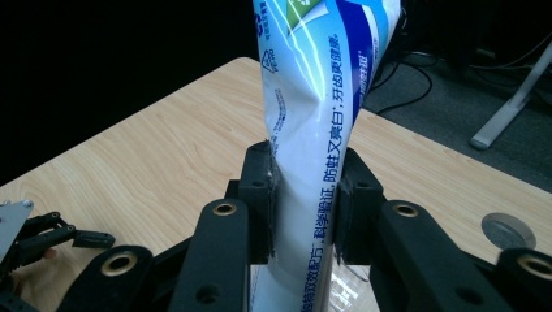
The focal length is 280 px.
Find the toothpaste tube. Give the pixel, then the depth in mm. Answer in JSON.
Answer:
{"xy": [311, 117], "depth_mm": 76}

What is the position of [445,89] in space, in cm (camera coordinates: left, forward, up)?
(-89.9, 148.4, 35.3)

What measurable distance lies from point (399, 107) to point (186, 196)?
131.9cm

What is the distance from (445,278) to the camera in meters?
0.051

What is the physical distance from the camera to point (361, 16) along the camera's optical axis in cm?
7.7

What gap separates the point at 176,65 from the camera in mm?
792

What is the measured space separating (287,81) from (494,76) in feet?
6.272

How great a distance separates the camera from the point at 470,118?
1323mm

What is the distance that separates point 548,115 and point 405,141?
4.598 ft

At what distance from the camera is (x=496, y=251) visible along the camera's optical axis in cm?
29.4

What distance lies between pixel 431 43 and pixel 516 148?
84.3cm

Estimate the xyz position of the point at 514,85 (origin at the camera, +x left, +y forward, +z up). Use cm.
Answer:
(-124.3, 145.8, 36.8)

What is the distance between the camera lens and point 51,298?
0.995 ft

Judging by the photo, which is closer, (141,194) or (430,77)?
(141,194)

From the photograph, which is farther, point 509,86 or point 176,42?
point 509,86

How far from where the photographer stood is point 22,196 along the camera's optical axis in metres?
0.405

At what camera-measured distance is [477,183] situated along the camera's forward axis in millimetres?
351

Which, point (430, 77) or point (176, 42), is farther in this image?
point (430, 77)
